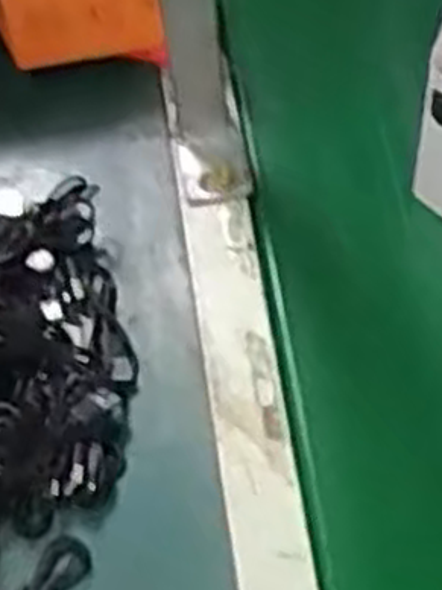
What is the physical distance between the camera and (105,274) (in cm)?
65.1

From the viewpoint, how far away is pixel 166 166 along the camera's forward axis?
2.262 feet

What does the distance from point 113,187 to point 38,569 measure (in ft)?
0.78

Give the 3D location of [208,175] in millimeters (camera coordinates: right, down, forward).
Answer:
(-7, -70, 687)

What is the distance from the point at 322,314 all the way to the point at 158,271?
10.2cm

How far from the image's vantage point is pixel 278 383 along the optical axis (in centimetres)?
61.2

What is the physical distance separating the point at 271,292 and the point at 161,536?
15.5 centimetres

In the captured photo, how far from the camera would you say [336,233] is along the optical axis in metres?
0.68

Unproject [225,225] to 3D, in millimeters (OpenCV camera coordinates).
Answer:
(3, -39, 665)

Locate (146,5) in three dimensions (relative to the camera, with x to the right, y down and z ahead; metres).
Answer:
(-0.043, -0.171, 0.705)

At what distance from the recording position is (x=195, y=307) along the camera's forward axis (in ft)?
2.10

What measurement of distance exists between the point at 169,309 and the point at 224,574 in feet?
0.53

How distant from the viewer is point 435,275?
66.7cm

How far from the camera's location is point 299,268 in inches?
26.94

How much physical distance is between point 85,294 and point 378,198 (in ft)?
0.61

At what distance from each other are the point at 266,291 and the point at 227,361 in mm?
51

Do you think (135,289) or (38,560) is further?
(135,289)

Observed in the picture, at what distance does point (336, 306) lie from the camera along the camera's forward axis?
677mm

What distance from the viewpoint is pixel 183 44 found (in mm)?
631

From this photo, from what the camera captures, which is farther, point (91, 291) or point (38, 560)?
point (91, 291)
